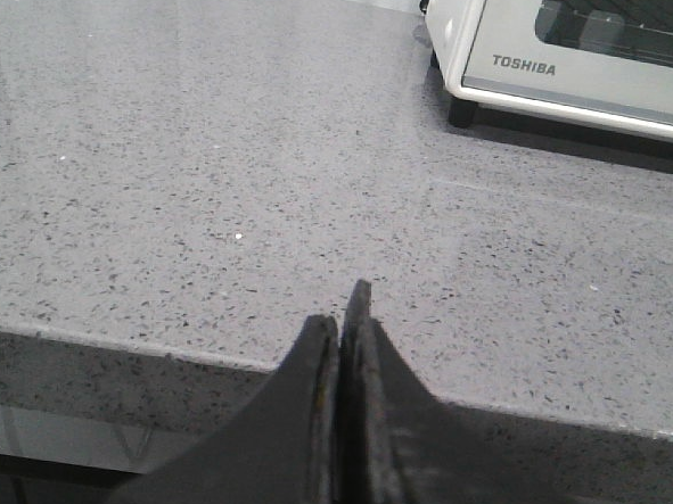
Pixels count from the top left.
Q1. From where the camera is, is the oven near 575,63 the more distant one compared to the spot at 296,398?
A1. Yes.

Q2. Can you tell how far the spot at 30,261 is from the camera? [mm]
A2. The estimated depth of the spot at 30,261 from the camera is 205 mm.

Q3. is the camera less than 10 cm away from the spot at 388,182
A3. No.

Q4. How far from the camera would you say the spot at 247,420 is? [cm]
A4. In camera coordinates, the spot at 247,420 has a depth of 7.6 cm.

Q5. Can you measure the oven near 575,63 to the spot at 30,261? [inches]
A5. The distance from the oven near 575,63 to the spot at 30,261 is 12.5 in.

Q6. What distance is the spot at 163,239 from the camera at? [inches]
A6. The spot at 163,239 is at a depth of 9.0 in.

